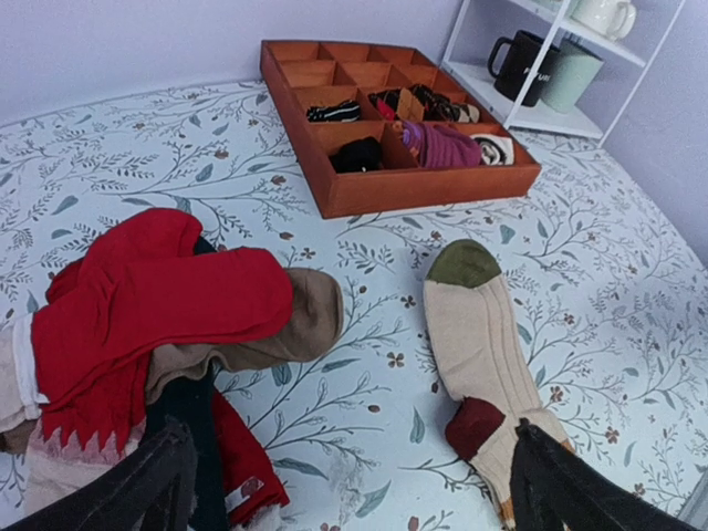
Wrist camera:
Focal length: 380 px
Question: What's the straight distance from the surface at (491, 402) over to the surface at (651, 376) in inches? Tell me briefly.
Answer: My estimate is 8.8 inches.

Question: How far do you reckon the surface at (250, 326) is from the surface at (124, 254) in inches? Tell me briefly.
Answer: Around 4.7 inches.

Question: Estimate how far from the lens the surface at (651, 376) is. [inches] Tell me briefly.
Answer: I'd say 11.9 inches.

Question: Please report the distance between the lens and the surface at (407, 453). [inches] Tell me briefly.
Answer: Approximately 9.0 inches.

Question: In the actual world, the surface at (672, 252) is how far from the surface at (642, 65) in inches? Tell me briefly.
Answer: Straight line: 13.1 inches.

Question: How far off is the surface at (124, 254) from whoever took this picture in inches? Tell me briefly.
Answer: Estimated at 9.9 inches.

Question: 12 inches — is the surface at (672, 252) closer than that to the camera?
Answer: No.

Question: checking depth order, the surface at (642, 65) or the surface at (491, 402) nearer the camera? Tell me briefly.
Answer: The surface at (491, 402) is nearer the lens.

